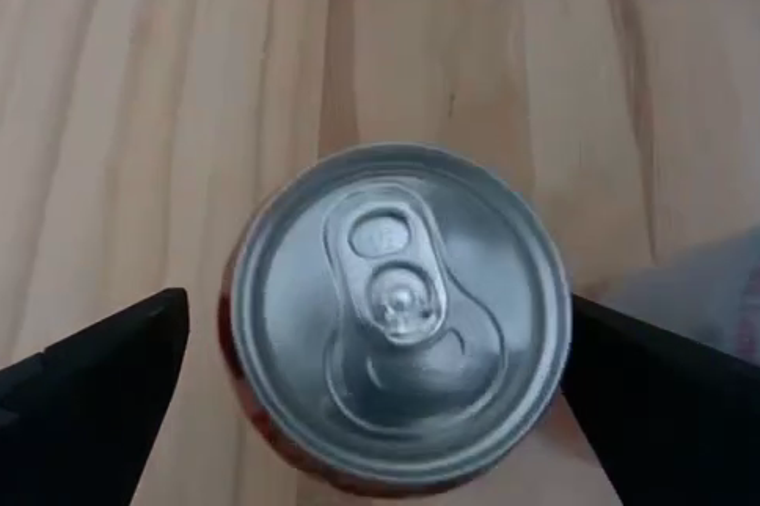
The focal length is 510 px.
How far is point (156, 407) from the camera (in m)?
0.091
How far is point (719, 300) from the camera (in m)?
0.095
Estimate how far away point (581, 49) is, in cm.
23.3
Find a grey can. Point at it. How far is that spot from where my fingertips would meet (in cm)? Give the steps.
Where the fingertips would meet: at (373, 317), depth: about 11.0 cm
Grey can: at (393, 310), depth: about 8.3 cm
Ahead = object depth - fingertip depth = 8.3 - 11.0 = -2.7 cm
Right of the fingertips: about 0.1 cm
Down from the fingertips: about -0.6 cm
Total distance = sqrt(ahead^2 + right^2 + down^2) = sqrt((-2.7)^2 + 0.1^2 + (-0.6)^2) = 2.8 cm
